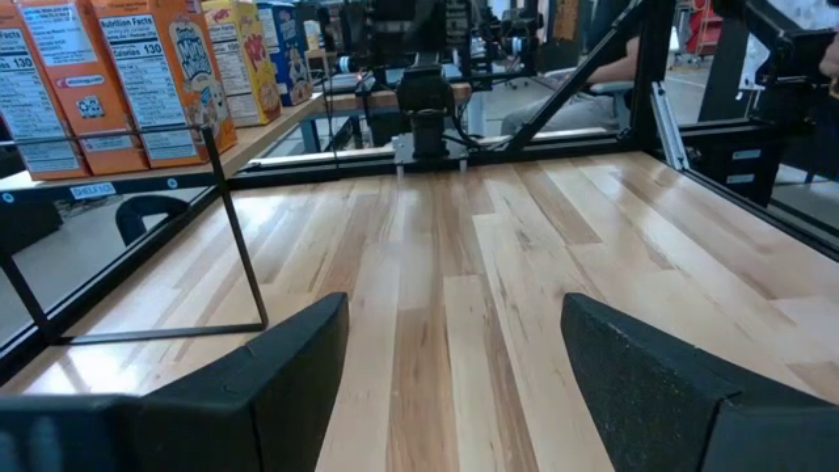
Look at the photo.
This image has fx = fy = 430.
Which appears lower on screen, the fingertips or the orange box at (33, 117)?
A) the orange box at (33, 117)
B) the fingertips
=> B
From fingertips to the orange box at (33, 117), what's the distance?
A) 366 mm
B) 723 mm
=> A
